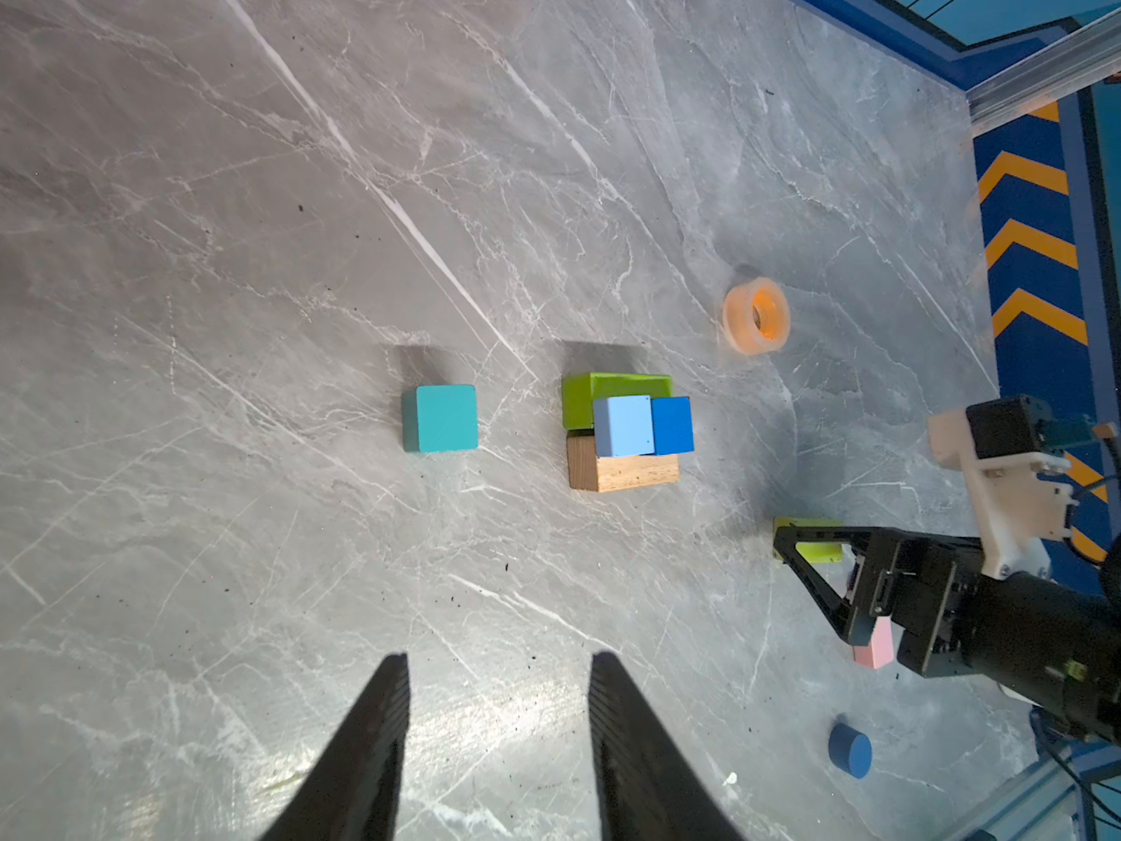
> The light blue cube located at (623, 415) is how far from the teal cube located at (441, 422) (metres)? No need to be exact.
Around 0.10 metres.
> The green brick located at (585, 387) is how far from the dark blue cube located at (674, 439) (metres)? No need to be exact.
Around 0.06 metres.
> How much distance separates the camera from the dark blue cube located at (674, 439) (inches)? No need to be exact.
That's 10 inches.
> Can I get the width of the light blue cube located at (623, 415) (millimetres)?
My estimate is 33 millimetres.
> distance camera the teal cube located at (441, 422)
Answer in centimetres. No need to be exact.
It's 22 centimetres away.
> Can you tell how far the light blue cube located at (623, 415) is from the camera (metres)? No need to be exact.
0.25 metres.
